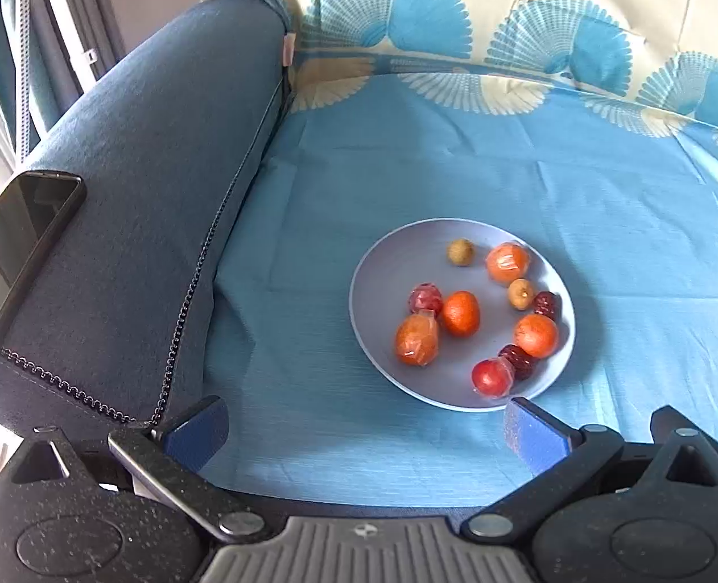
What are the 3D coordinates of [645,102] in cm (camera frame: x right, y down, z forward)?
(52.1, -35.1, 58.8)

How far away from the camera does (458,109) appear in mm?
573

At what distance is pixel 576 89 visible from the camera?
0.593 meters

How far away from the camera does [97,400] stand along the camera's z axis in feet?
0.705

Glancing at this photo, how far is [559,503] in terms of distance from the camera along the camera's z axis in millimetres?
63

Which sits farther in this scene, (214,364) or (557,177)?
(557,177)

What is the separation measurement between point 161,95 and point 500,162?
15.86 inches

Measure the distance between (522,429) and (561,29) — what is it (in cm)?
68.2

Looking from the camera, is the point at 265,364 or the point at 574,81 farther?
the point at 574,81

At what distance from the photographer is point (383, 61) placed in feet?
1.993

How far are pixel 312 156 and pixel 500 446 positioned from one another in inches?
15.53

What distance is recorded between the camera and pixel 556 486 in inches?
2.70

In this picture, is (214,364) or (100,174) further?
(214,364)

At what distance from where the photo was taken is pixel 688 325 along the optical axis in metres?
0.352

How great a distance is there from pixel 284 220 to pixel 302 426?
22.6 centimetres

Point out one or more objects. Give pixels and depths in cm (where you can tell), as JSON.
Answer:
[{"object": "pale blue plate", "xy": [382, 271], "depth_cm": 37.7}, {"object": "black phone", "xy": [0, 265]}, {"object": "blue sofa armrest", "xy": [154, 203], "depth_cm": 30.0}]

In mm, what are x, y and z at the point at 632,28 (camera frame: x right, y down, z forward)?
(455, -446, 496)

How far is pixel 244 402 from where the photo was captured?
31.5cm
